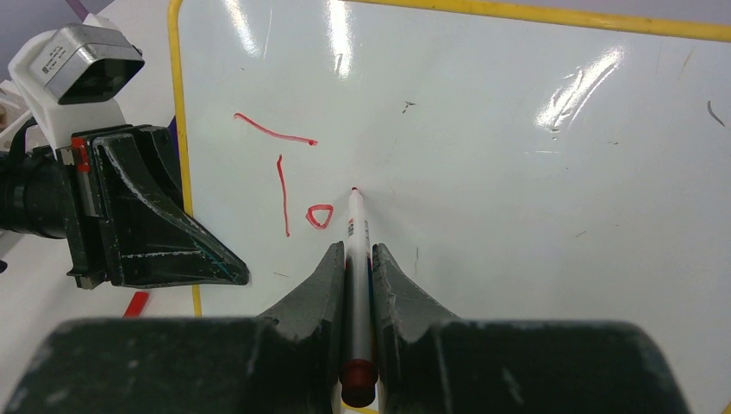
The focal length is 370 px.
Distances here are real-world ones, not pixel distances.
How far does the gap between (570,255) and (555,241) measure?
1.2cm

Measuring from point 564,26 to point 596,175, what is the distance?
7.2cm

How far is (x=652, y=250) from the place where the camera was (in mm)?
192

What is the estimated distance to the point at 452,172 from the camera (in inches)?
7.76

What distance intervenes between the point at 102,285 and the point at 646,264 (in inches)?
17.68

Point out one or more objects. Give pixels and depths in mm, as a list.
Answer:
- red marker (356, 228): 162 mm

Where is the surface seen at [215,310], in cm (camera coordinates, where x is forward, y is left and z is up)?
(28.2, 11.3, -7.8)

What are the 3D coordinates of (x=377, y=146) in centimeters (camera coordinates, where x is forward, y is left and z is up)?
(20.0, -0.7, 3.3)

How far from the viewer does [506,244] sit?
0.679ft

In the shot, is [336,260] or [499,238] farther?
[499,238]

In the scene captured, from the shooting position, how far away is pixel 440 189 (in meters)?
0.202

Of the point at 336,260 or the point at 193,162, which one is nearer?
the point at 336,260

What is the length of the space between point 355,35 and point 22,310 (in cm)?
41.5

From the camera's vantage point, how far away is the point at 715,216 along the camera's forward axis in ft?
0.587

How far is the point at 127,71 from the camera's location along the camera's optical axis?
0.234 metres

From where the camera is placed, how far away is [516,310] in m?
0.223

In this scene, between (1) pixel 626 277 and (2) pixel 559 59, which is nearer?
(2) pixel 559 59

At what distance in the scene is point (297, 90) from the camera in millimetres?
196
